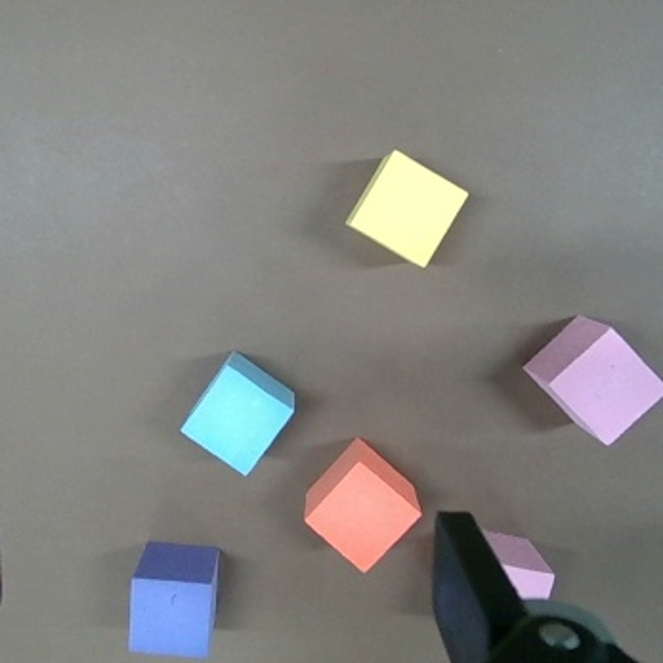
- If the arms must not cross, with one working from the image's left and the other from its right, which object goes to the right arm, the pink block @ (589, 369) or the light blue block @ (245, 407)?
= the pink block
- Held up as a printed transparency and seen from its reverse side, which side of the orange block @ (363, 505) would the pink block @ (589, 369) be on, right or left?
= left
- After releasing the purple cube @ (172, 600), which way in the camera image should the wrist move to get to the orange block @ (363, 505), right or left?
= right
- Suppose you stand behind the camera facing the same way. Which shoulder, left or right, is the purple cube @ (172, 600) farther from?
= right
